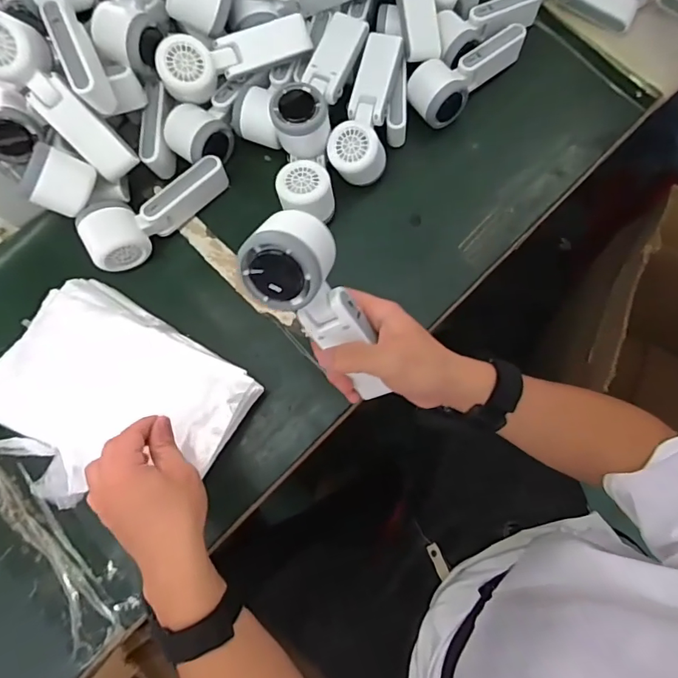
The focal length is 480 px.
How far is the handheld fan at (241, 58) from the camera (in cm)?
52.0
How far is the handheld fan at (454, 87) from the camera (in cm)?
57.3
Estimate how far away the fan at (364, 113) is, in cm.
54.8
